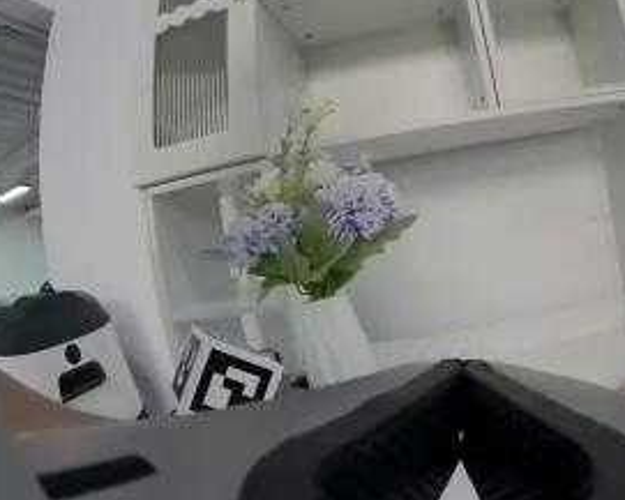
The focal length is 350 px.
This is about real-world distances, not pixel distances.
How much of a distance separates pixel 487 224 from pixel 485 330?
0.837 ft

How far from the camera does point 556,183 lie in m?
0.65

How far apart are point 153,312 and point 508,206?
3.155 feet

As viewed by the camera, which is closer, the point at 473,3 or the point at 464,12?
the point at 473,3

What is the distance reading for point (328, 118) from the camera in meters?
0.83

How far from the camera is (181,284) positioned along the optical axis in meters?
0.78

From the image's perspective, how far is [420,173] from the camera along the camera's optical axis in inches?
30.87

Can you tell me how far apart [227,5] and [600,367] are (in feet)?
3.32

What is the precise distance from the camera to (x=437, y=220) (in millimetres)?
781

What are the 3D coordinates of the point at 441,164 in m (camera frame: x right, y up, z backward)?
(0.290, 0.199, -0.761)

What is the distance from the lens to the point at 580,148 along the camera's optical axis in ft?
2.02

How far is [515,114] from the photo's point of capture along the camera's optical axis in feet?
1.51

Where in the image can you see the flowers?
(312, 229)

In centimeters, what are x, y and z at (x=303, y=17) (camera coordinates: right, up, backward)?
(-5.4, 48.8, -68.5)

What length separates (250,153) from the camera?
619 mm

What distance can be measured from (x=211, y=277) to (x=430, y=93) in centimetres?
66.5

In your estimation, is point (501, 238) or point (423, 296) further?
point (423, 296)

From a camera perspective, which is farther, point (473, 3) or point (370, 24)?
point (370, 24)
